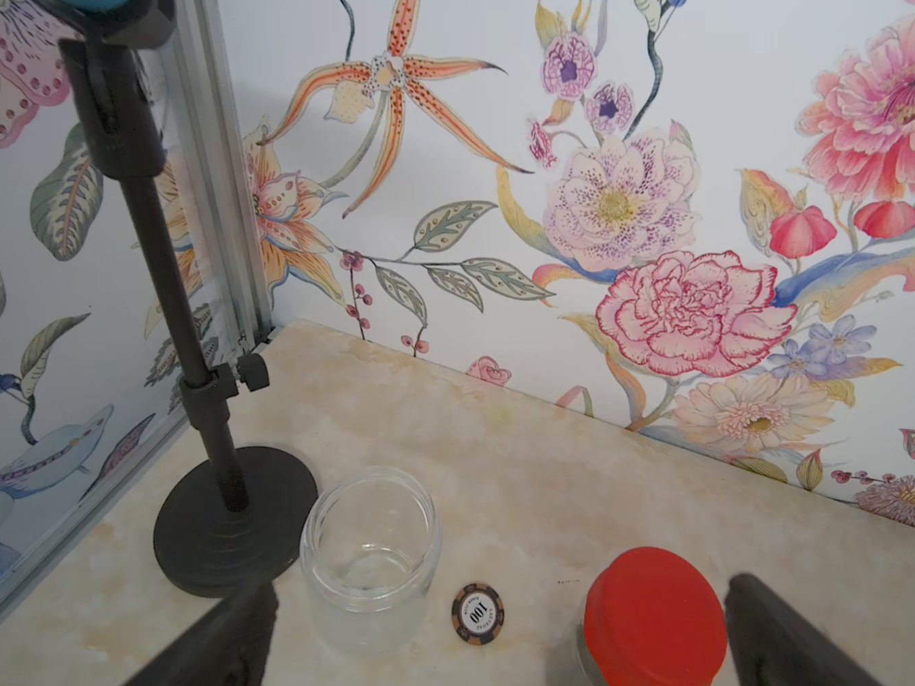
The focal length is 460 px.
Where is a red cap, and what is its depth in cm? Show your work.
Location: (656, 625)
Endpoints: (606, 681), (707, 581)
Size in pixels = sqrt((707 - 606)^2 + (681 - 581)^2) = 142 px
Physical size ≈ 7.1 cm
Depth = focal length * physical size / size in pixels = 460 * 7.1 / 142 = 23.0 cm
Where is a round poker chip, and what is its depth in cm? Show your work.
Location: (479, 607)
Endpoints: (452, 614), (504, 614)
Size in pixels = 504 - 452 = 52 px
Physical size ≈ 3.9 cm
Depth = focal length * physical size / size in pixels = 460 * 3.9 / 52 = 34.5 cm
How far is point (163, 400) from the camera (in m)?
0.46
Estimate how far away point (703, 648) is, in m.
0.23
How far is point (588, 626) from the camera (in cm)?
24.6
